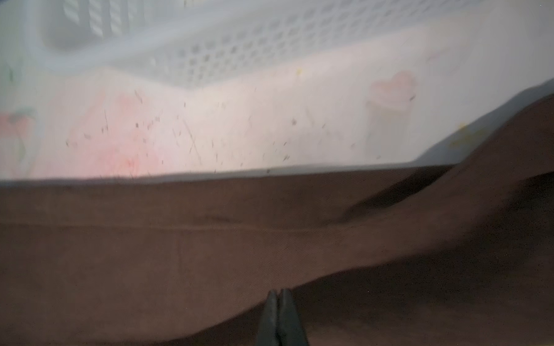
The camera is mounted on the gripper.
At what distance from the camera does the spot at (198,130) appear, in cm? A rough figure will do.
Close to 22 cm.
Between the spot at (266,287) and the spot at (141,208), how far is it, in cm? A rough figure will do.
The distance is about 15 cm.
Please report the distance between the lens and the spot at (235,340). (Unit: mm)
About 178 mm.
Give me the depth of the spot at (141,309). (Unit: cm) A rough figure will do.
21 cm or so.
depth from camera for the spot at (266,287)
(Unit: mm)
185 mm, roughly.
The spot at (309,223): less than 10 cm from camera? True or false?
false
